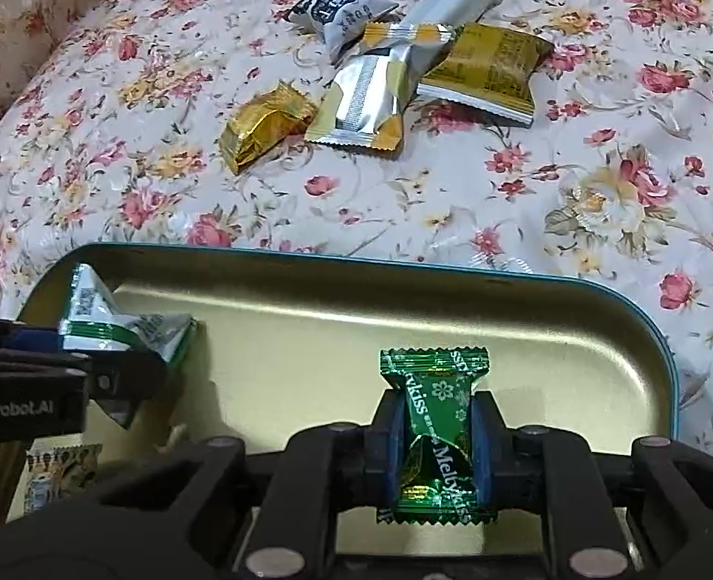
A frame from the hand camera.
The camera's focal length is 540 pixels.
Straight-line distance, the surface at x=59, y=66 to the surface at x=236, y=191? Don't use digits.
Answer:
Thirty centimetres
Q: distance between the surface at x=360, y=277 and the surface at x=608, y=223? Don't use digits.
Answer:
Ten centimetres
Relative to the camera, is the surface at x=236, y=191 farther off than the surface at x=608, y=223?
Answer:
Yes
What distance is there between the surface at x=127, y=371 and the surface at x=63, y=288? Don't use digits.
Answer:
Twelve centimetres
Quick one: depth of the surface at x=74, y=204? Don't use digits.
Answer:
Thirty-one centimetres
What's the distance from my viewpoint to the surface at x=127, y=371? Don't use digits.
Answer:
Twenty centimetres
